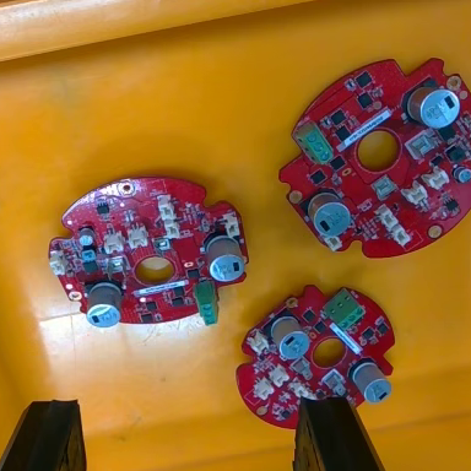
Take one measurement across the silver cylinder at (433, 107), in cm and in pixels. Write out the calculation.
True size ≈ 1.6 cm
Edges: (433, 87), (433, 128)
Apparent size = 128 − 87 = 41 px
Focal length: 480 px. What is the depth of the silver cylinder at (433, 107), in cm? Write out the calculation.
Distance = focal length × true size ÷ apparent size = 480 × 1.6 ÷ 41 = 18.7 cm
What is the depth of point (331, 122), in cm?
21.3
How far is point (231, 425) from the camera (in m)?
0.292
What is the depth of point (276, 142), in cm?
21.9
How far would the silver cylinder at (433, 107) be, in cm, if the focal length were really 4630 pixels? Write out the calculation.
Distance = focal length × true size ÷ apparent size = 4630 × 1.6 ÷ 41 = 180.7 cm
